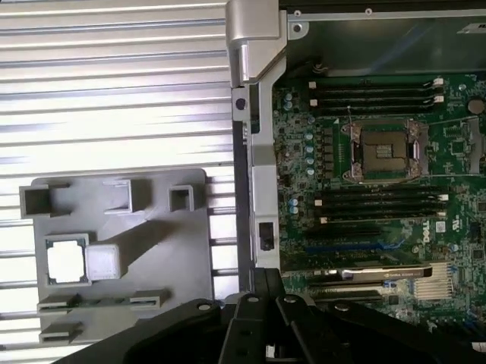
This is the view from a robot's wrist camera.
> What is the depth value of pixel (160, 230)? Measure in inches. Answer in a sentence.
Its depth is about 15 in.
> Report the depth value at the cpu at (67, 259). Measure in inches. Tell me briefly.
14 in from the camera.
> Less than 20 in between the lens and the socket at (386, 150)? Return a boolean.
true
